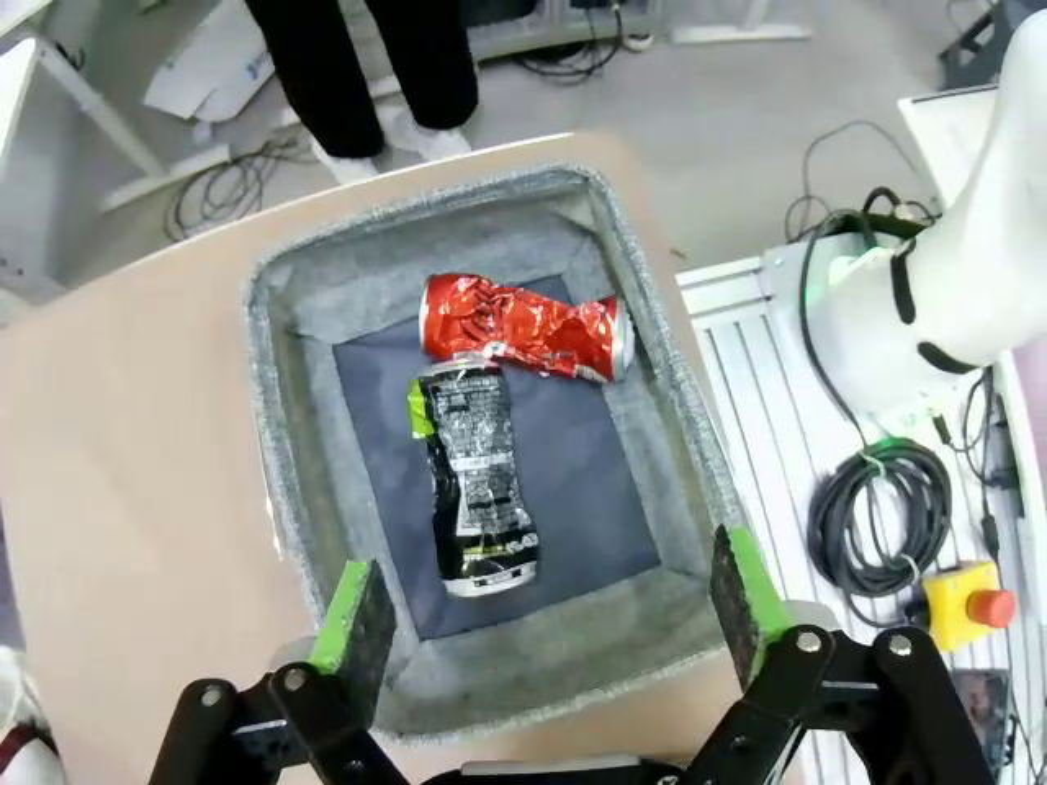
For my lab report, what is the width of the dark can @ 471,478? 0.048 m
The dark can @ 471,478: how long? 0.134 m
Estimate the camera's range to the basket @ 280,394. 0.319 m
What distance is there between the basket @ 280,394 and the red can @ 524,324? 0.149 m
